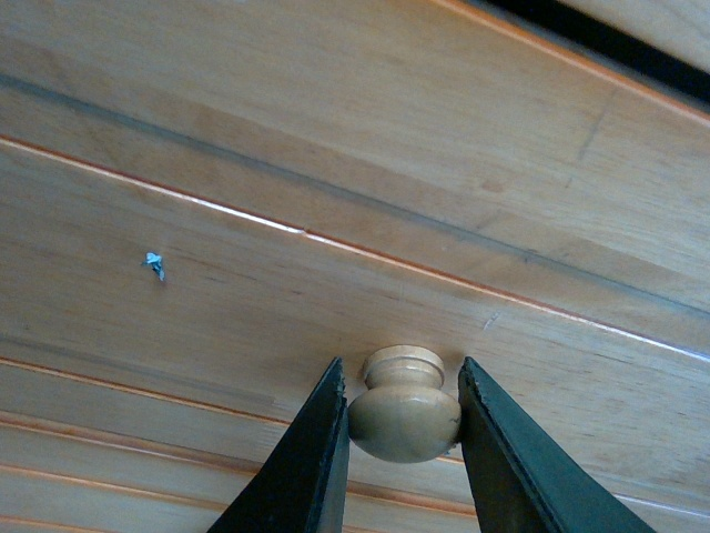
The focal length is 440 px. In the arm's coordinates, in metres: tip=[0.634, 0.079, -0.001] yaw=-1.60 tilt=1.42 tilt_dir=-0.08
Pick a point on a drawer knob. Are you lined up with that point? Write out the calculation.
Drawer knob: pixel (405, 416)
Spot straight below the gripper: (390, 370)
Gap right in the image ≈ -0.001 m
Gap up in the image ≈ -0.015 m
Image right, in the arm's axes = (cos(yaw), sin(yaw)) = (cos(-1.60), sin(-1.60)) = (-0.029, -1.000)
Image up, in the arm's axes = (-sin(yaw), cos(yaw)) = (1.000, -0.029)
Move = gap right · image right + gap up · image up = -0.001 · (-0.029, -1.000) + (-0.015) · (1.000, -0.029) = (-0.015, 0.001) m
New position = tip + move = (0.634, 0.079) + (-0.015, 0.001) = (0.619, 0.080) m
Length of the move = √((-0.015)² + 0.001²) = 0.015 m
Lined up (within 0.02 m)? 0.015 < 0.02, so yes
